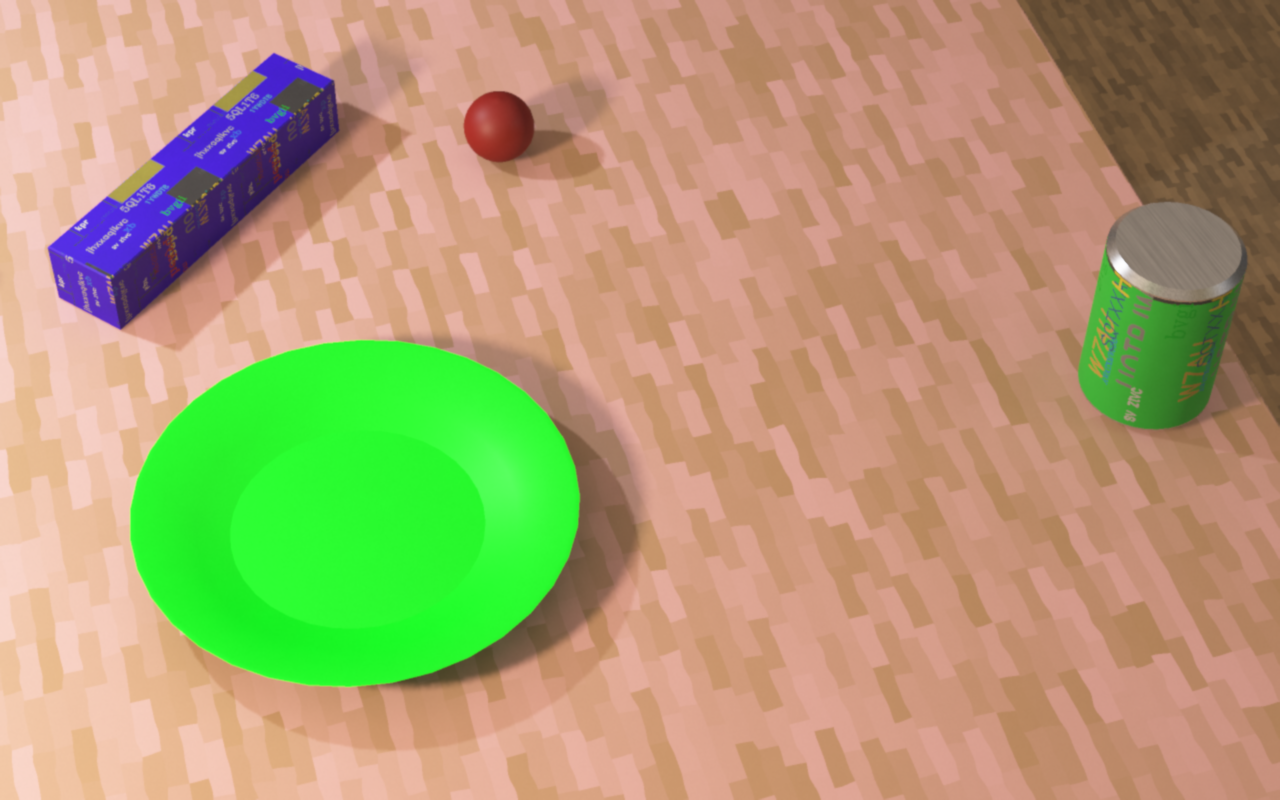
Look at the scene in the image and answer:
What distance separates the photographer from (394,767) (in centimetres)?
120.0

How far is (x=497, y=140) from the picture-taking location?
4.795 feet

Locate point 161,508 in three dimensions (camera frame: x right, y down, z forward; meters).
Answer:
(-0.250, 0.057, 1.283)

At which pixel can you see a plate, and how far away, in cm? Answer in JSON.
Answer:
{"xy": [354, 513], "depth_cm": 130.1}

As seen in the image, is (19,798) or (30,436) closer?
(19,798)

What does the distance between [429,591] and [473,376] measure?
13.7 centimetres

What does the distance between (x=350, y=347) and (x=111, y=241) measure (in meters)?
0.15

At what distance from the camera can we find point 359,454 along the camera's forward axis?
132.8 centimetres

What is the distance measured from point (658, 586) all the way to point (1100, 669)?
22.9 cm

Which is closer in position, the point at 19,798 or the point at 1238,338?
the point at 19,798

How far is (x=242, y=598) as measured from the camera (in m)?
1.26

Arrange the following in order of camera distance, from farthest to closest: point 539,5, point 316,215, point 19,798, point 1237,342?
point 1237,342 → point 539,5 → point 316,215 → point 19,798

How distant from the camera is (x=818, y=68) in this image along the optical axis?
5.099 ft

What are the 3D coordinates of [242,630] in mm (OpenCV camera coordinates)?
(-200, 116, 1237)

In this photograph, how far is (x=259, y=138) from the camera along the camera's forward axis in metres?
1.44

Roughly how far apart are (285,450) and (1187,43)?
1.86 metres

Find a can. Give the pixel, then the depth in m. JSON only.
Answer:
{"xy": [1161, 315], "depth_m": 1.284}

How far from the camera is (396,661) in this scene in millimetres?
1221

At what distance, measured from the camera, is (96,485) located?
1316mm
